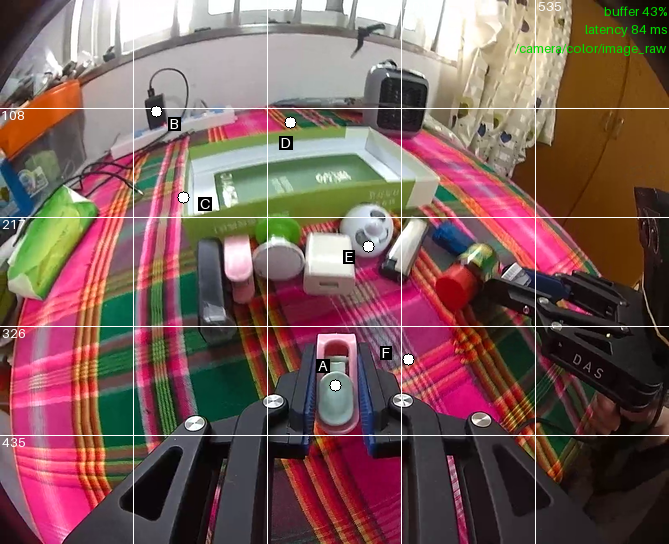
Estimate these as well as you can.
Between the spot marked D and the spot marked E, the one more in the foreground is the spot marked E.
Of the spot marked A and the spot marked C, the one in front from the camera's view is the spot marked A.
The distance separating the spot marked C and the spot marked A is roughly 178 mm.
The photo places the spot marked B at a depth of 308 mm.
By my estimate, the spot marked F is 149 mm from the camera.
